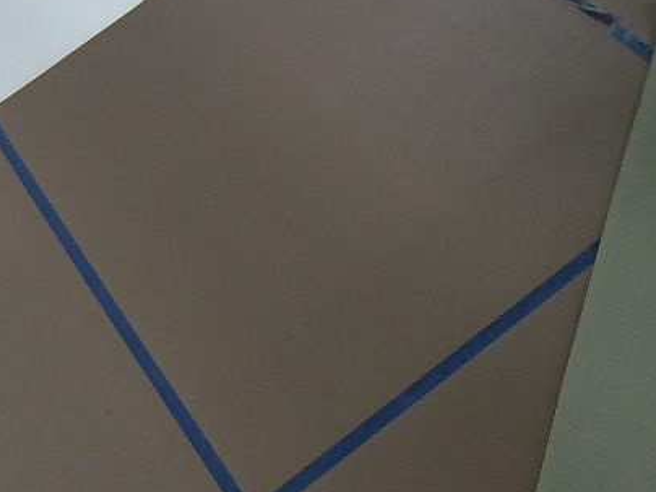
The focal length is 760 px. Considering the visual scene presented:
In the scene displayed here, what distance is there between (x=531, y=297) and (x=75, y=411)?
309mm

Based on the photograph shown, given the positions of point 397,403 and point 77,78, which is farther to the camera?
point 77,78

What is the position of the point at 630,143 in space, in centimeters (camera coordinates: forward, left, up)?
(52.2, -19.9, 6.7)

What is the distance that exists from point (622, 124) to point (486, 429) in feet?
0.747

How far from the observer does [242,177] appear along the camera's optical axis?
55.5 cm

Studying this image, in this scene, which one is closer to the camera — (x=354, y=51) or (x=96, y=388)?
(x=96, y=388)

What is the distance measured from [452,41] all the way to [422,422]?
28.5 centimetres

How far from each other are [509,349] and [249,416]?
16.7 cm

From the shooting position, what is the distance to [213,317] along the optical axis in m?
0.512

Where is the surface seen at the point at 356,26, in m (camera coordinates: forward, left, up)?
(0.596, -0.021, 0.170)

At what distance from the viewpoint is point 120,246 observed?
0.546m

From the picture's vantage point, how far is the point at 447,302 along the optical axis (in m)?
0.494

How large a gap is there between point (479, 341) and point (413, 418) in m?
0.064

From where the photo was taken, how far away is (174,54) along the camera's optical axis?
2.007ft

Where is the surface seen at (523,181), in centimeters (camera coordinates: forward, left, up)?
(52.2, -13.0, 4.3)

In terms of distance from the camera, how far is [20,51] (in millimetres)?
775

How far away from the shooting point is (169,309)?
0.519 m

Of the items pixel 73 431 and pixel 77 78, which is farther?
pixel 77 78

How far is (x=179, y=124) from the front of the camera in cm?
58.3

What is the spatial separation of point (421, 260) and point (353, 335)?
0.068m

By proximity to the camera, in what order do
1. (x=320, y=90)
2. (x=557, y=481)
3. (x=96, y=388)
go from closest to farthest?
(x=557, y=481), (x=96, y=388), (x=320, y=90)

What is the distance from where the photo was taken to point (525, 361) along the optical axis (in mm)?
471

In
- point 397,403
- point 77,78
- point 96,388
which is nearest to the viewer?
point 397,403
